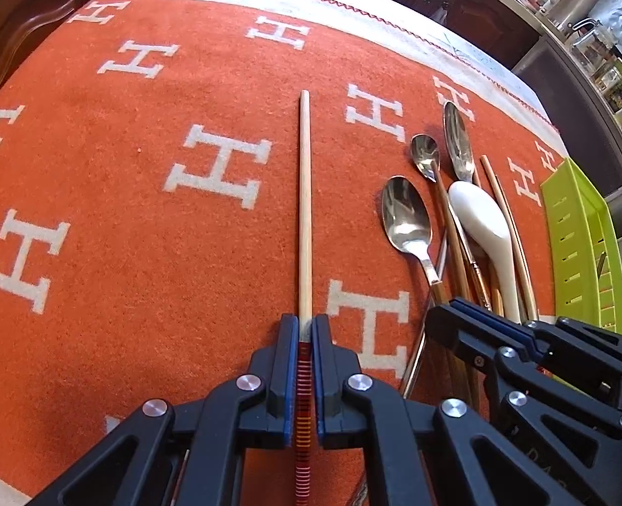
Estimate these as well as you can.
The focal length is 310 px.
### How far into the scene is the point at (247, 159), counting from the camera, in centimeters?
I'd estimate 15.4 centimeters.

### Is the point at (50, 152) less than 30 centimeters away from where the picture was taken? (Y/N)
Y.

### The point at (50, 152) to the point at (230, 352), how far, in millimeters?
Roughly 147 millimeters.

